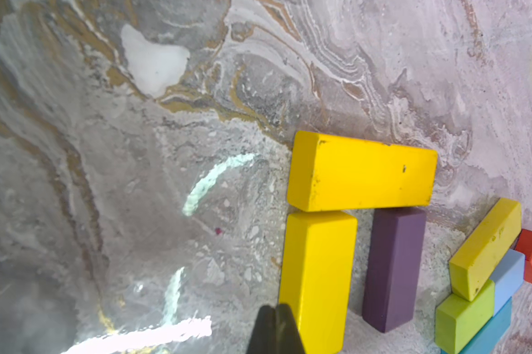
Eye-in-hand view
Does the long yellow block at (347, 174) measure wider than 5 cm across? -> no
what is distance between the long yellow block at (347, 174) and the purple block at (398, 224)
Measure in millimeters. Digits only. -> 50
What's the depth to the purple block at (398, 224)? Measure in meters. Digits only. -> 0.157
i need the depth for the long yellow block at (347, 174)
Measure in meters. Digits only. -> 0.131
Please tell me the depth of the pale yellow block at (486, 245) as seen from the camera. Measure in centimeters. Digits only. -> 22.6
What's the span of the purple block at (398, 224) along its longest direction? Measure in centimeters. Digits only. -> 6.2
